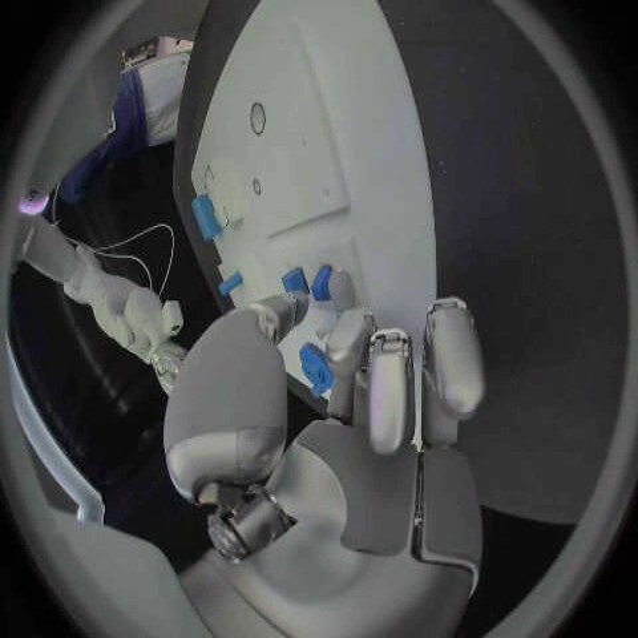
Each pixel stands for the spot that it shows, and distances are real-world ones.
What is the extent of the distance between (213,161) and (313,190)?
7.26 inches

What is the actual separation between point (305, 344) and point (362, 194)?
0.169m

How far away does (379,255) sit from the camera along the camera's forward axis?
0.112 m

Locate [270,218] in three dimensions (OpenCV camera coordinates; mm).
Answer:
(-48, -75, 155)

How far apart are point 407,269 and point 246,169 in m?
0.161

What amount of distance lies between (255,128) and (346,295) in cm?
13.6

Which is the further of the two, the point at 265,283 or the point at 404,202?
the point at 265,283

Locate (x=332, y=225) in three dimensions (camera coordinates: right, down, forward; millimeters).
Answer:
(8, -55, 124)

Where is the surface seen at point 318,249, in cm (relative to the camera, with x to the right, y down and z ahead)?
(-0.2, -4.3, 13.3)

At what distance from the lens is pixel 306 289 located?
0.163 metres

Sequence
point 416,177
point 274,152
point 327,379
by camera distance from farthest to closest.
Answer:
point 327,379, point 274,152, point 416,177

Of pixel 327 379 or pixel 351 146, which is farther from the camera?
pixel 327 379

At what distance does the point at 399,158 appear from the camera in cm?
7.5

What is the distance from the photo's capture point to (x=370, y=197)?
0.097 m

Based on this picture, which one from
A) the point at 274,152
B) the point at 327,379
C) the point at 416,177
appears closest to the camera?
the point at 416,177

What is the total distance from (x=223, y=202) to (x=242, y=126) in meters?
0.107

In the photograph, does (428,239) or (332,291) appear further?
(332,291)

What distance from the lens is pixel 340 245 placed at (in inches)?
4.65

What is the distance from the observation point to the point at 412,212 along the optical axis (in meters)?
0.085

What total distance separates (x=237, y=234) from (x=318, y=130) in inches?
7.25

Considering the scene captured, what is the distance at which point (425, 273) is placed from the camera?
0.097 meters

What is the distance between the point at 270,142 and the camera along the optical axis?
4.37 inches

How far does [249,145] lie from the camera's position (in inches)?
4.95
